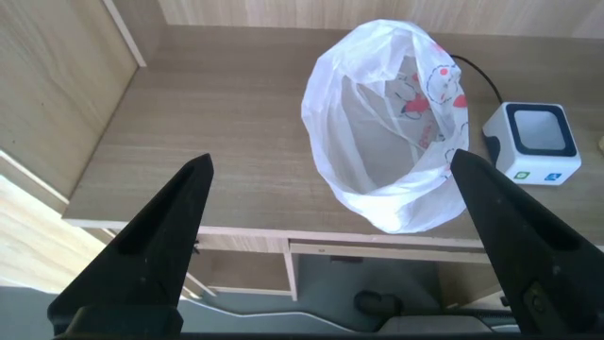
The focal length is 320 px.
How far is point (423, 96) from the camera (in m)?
0.54
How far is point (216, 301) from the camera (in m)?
1.04
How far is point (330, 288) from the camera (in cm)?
106.5
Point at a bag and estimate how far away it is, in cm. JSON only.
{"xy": [384, 108], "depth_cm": 55.0}
